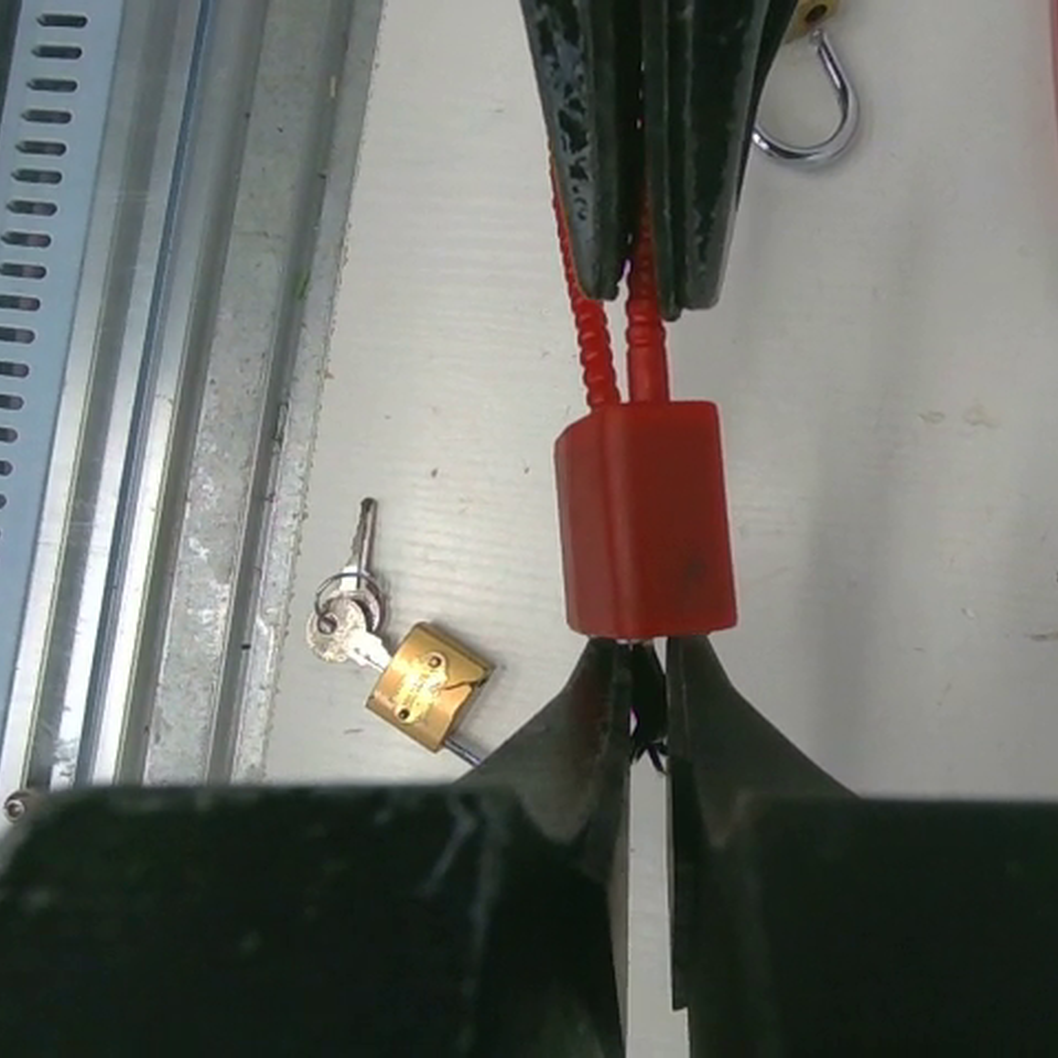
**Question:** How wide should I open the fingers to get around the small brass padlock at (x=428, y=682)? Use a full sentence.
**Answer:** For the small brass padlock at (x=428, y=682), the width is 2.5 centimeters.

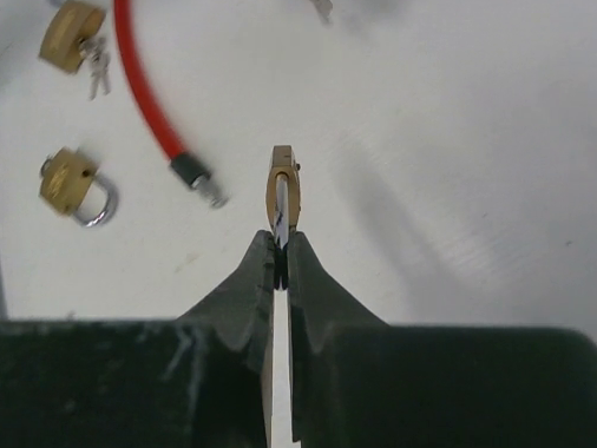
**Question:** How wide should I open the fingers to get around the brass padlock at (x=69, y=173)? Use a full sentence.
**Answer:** For the brass padlock at (x=69, y=173), the width is 4.9 centimeters.

